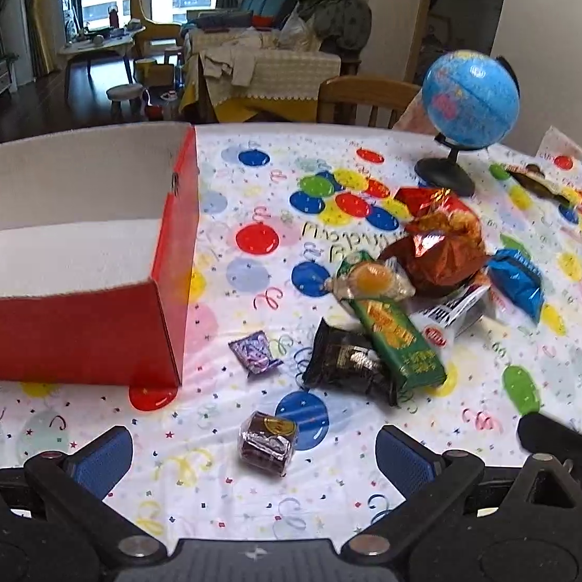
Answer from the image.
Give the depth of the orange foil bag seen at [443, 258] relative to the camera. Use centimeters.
29.9cm
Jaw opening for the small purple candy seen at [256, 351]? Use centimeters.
2.7cm
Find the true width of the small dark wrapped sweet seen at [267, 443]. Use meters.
0.034m
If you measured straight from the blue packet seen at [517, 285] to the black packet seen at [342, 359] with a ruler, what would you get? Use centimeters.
22.9cm
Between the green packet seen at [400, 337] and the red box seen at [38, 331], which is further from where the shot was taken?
the green packet
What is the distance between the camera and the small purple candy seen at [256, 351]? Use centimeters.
29.1cm
